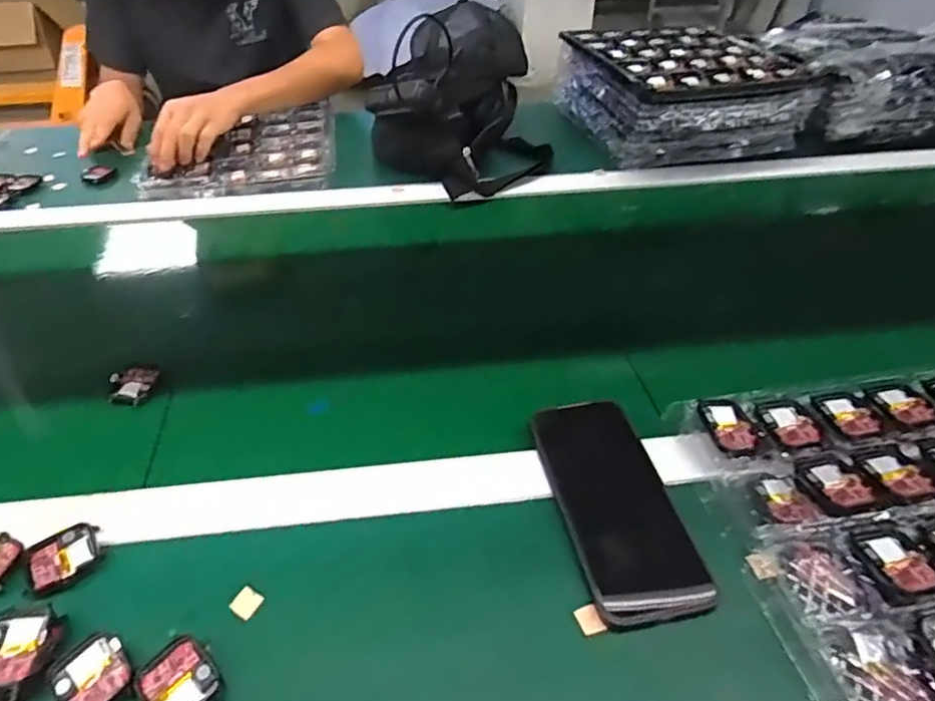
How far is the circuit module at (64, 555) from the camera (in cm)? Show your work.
Endpoints: (26, 579), (100, 544)
Physical size ≈ 5.4 cm
Size in the image = √((100 − 26)² + (579 − 544)²) = 82 px
Focal length ≈ 620 px
Depth = focal length × physical size ÷ size in the image = 620 × 5.4 ÷ 82 = 40.8 cm
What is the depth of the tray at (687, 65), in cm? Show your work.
Endpoints: (560, 33), (816, 76)
Physical size ≈ 38.3 cm
Size in the image = √((816 − 560)² + (76 − 33)²) = 260 px
Depth = focal length × physical size ÷ size in the image = 620 × 38.3 ÷ 260 = 91.3 cm
